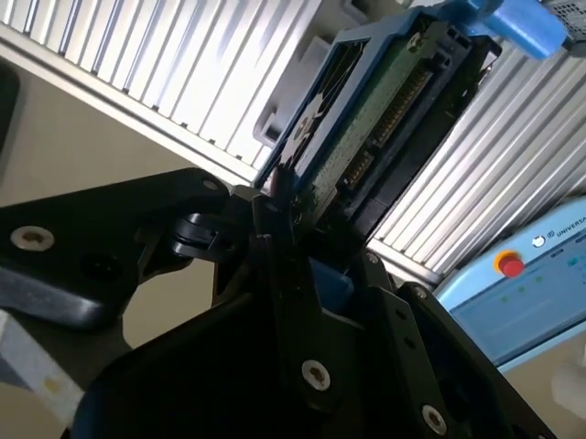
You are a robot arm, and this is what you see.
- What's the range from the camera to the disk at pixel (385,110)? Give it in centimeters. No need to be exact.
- About 11 cm.
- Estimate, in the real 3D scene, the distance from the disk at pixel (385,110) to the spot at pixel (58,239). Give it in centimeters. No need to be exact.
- About 9 cm.
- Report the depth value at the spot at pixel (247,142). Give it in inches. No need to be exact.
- About 19 in.
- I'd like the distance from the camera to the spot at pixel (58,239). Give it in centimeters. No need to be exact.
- About 7 cm.
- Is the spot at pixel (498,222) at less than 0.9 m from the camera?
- Yes.
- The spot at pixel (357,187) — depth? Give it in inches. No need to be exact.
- About 5 in.
